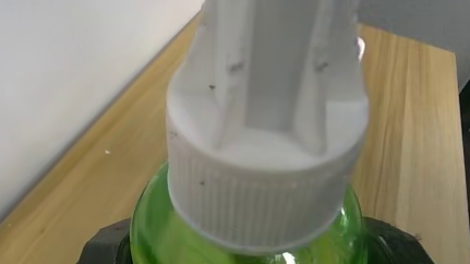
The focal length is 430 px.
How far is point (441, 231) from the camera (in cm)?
30.8
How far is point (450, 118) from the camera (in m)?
0.42
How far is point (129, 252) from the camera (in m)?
0.07
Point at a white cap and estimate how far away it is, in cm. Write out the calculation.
Location: (231, 157)
Opposite edges: (168, 92), (364, 92)
Span in pixels = 364 - 168 = 196 px
Actual span ~ 2.6 cm
Depth = focal length * actual span / span in pixels = 430 * 2.6 / 196 = 5.7 cm
